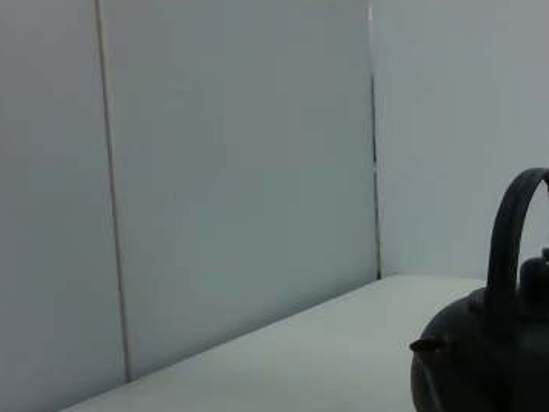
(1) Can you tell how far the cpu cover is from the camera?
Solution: Not in this picture.
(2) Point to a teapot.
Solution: (548,388)
